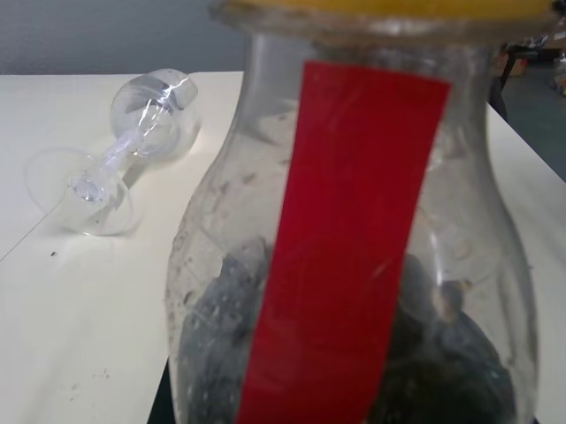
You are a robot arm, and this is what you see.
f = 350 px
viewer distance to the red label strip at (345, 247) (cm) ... 10
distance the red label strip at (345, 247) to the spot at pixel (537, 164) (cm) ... 33
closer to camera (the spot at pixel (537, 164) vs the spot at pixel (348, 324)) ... spot at pixel (348, 324)
